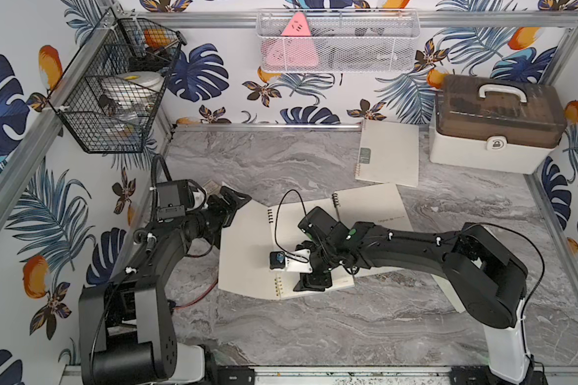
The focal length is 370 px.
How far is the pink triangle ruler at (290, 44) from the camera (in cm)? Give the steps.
Opposite edges: (290, 20), (290, 67)
Actual span: about 11.4 cm
Span in the image = 67 - 20 = 47 px
Depth = focal length * actual span / span in the image = 370 * 11.4 / 47 = 89.7 cm
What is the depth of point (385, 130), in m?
1.244
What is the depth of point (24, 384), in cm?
67.2
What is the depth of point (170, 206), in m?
0.714
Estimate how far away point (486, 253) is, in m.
0.528
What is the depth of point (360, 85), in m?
1.145
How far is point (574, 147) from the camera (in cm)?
100.0
